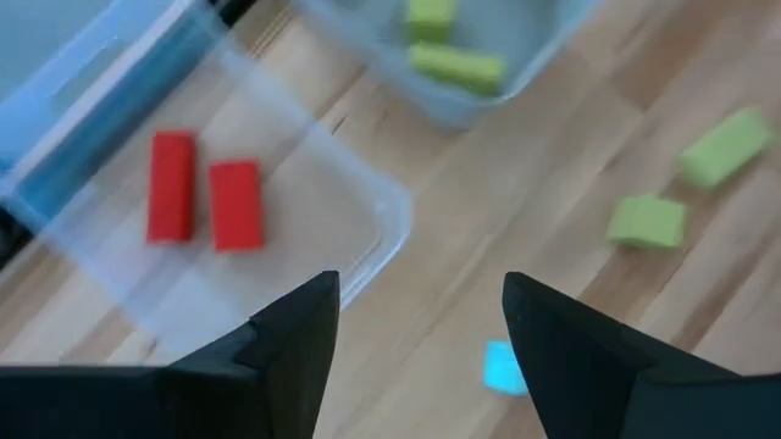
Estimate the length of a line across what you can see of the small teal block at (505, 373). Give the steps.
Actual span: about 3.3 cm
Opposite edges: (505, 342), (505, 393)
Apparent span = 393 - 342 = 51 px
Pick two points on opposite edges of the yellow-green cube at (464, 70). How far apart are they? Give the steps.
Actual span: about 6.3 cm
Opposite edges: (410, 59), (502, 78)
Apparent span = sqrt((502 - 410)^2 + (78 - 59)^2) = 94 px
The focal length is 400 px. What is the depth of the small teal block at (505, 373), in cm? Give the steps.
Depth = focal length * actual span / apparent span = 400 * 3.3 / 51 = 25.9 cm
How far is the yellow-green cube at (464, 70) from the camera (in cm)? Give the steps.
Depth = focal length * actual span / apparent span = 400 * 6.3 / 94 = 26.8 cm
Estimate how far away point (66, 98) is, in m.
0.222
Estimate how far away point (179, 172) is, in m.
0.264
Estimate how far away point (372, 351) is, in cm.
27.5
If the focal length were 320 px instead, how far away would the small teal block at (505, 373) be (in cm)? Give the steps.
Depth = focal length * actual span / apparent span = 320 * 3.3 / 51 = 20.7 cm
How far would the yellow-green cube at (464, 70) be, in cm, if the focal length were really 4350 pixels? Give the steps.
Depth = focal length * actual span / apparent span = 4350 * 6.3 / 94 = 291.5 cm
